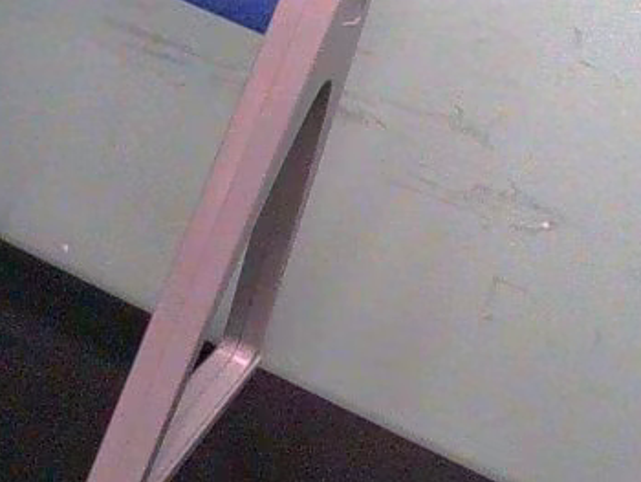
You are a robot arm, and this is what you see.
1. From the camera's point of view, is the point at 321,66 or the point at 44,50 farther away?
point at 44,50
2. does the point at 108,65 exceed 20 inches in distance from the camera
nope
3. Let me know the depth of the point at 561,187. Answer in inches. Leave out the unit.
14.9
